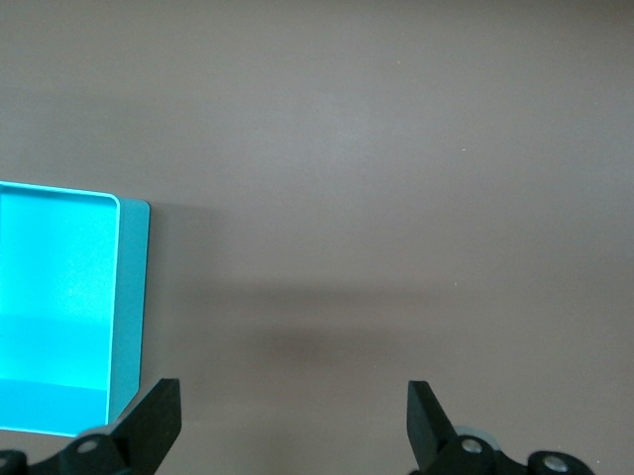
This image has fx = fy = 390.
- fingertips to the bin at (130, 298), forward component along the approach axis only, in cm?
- About 33.3 cm.
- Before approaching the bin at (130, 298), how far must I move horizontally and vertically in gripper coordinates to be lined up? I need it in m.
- Left by 0.239 m, then down by 0.041 m.
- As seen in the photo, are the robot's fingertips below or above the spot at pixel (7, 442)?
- Above.
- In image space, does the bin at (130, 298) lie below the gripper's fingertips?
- No.
